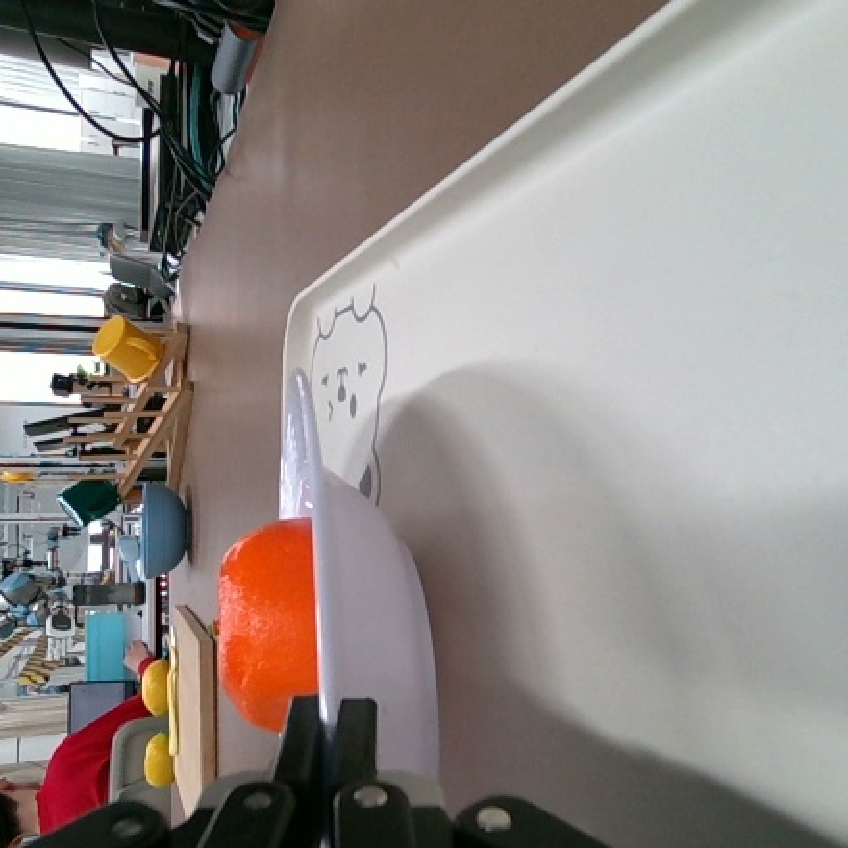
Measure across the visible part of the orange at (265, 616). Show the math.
Physical span ≈ 6.2 cm
Opposite edges: (263, 526), (269, 730)
Apparent span = √((269 - 263)² + (730 - 526)²) = 204 px
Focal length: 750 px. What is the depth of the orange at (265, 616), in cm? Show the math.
Depth = focal length · physical span / apparent span = 750 · 6.2 / 204 = 22.8 cm
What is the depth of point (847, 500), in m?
0.110
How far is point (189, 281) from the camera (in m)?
1.038
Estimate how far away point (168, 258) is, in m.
1.147
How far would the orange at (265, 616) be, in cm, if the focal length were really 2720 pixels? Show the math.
Depth = focal length · physical span / apparent span = 2720 · 6.2 / 204 = 82.7 cm
